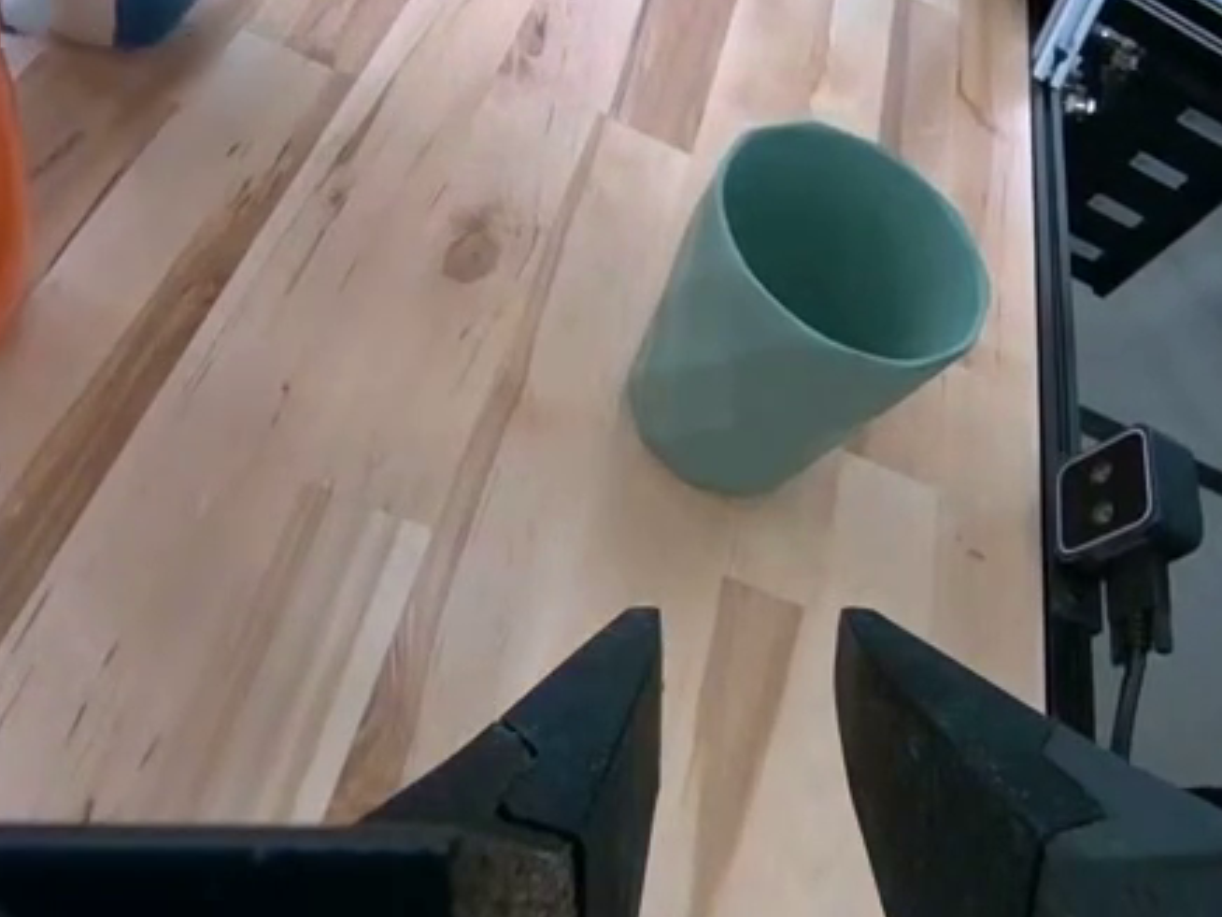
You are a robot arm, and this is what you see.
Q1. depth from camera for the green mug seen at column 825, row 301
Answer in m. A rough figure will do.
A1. 0.32 m.

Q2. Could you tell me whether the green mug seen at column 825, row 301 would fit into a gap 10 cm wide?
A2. Yes.

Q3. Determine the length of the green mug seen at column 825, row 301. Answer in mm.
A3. 120 mm.

